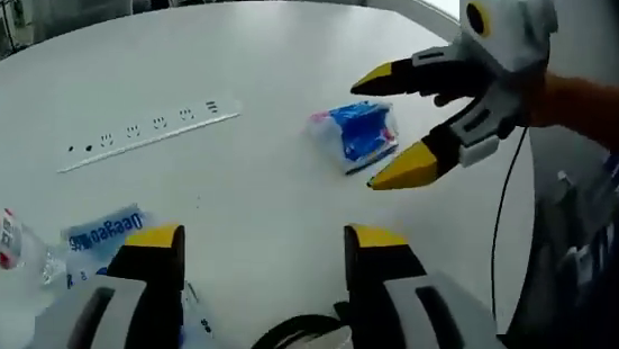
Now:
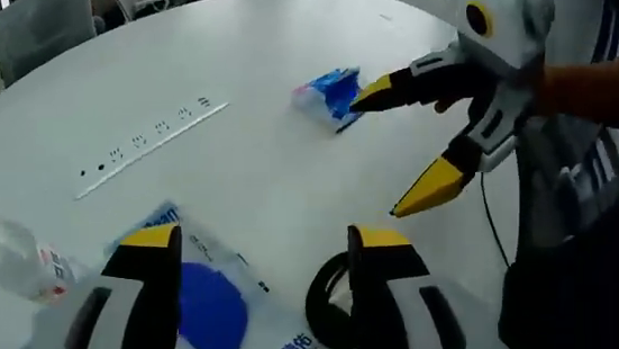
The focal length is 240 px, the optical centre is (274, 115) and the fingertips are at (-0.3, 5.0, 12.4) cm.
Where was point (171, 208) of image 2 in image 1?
[135, 213]
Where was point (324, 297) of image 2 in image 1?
out of view
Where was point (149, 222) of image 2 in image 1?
[110, 221]
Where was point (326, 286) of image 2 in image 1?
[275, 345]
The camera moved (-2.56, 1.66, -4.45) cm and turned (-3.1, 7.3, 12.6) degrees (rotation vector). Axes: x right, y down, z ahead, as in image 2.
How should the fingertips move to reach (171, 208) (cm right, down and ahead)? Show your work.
Match in image 1: (135, 213)
Lens distortion: too large to triangulate
Estimated depth ≈ 22.7 cm
Right of the camera ≈ -11.1 cm
Down from the camera ≈ 10.0 cm
Offset = (right, down, depth) − fingertips = (-11.1, 10.0, 22.7) − (-0.3, 5.0, 12.4) = (-10.8, 5.0, 10.3) cm
Between the fingers? no
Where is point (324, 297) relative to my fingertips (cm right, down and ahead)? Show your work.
Match in image 1: out of view, so can't triangulate
Estimated depth ≈ 18.3 cm
Right of the camera ≈ 4.9 cm
Down from the camera ≈ 18.0 cm
Offset = (right, down, depth) − fingertips = (4.9, 18.0, 18.3) − (-0.3, 5.0, 12.4) = (5.2, 13.0, 5.9) cm
Between the fingers? no
